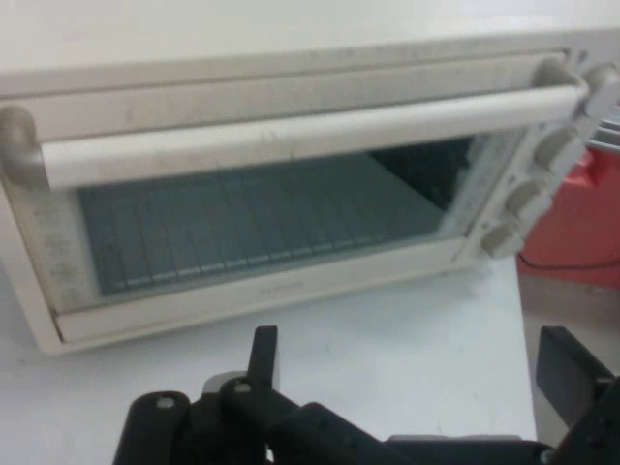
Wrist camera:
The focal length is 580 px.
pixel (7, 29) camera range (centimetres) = 33
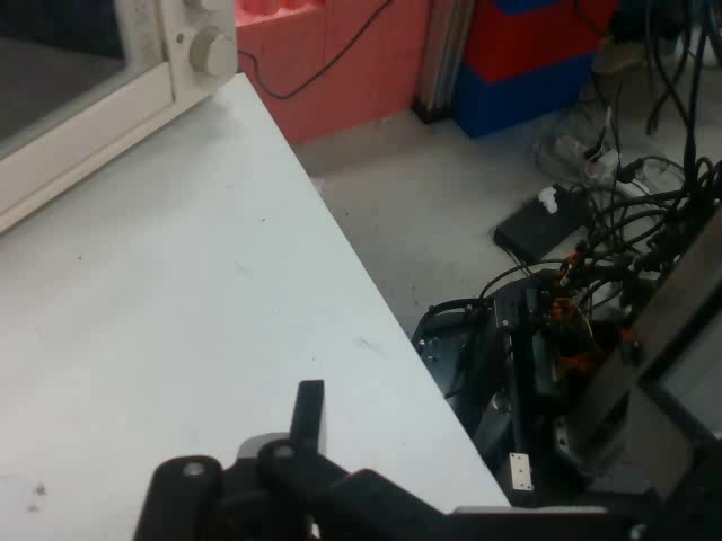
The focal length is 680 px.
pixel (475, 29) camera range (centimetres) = 138
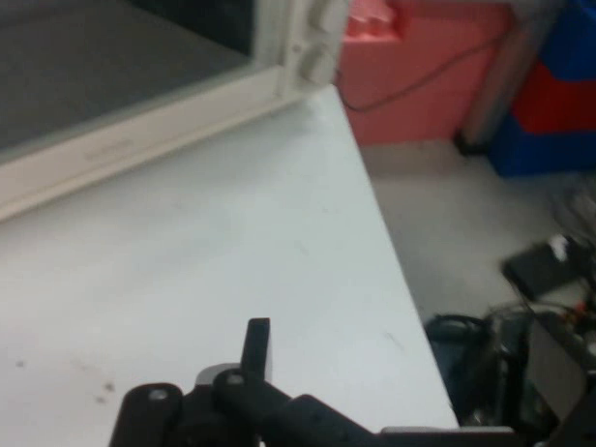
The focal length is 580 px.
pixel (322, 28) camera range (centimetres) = 59
